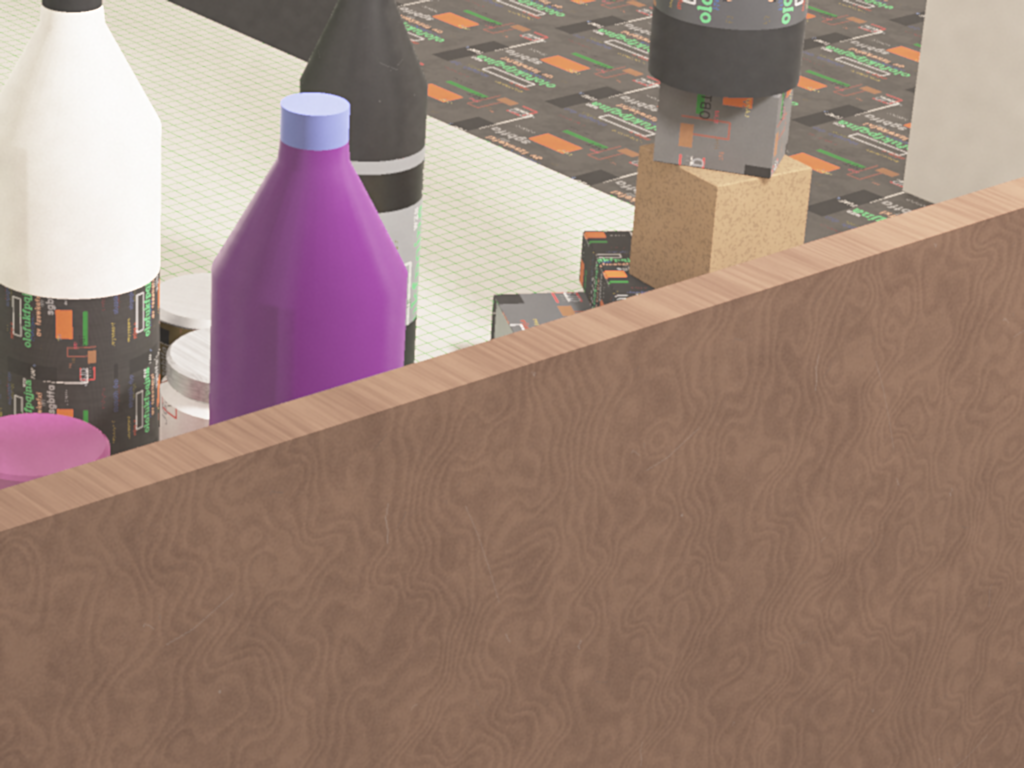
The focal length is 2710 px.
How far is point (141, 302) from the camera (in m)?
1.387
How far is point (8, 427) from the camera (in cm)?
131.5
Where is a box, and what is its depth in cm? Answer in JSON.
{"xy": [722, 131], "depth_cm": 155.2}
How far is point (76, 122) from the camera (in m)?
1.332
